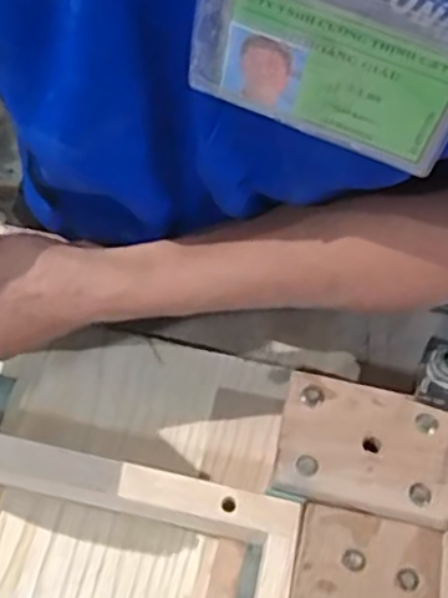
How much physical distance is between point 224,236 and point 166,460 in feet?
0.564

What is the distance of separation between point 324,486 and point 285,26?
0.262 metres

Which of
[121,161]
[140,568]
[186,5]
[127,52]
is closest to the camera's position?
[186,5]

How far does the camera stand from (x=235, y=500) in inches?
17.00

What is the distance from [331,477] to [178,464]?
117 millimetres

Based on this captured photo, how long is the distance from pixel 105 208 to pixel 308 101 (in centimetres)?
17.3

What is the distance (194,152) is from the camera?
0.341 meters

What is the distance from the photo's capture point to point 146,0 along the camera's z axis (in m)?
0.265

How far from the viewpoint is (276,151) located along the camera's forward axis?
323 mm

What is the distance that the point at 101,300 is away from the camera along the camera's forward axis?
1.331ft

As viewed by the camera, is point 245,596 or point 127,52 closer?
point 127,52

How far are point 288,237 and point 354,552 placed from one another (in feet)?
0.577

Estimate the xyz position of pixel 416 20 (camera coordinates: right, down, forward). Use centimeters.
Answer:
(6.2, -9.0, 23.2)

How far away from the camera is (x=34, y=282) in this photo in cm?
40.1

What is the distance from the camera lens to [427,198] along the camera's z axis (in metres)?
0.374

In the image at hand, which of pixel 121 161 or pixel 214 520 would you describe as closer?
pixel 121 161

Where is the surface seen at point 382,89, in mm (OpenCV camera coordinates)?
(56, -74, 256)

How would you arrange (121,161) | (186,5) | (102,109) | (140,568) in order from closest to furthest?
(186,5) → (102,109) → (121,161) → (140,568)

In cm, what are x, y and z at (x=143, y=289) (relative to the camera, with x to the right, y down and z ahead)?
(-4.5, -0.6, 40.6)

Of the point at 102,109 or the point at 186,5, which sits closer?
the point at 186,5

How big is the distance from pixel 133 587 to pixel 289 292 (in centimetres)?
20.9

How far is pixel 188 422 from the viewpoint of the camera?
509mm

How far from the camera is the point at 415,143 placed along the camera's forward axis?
271mm
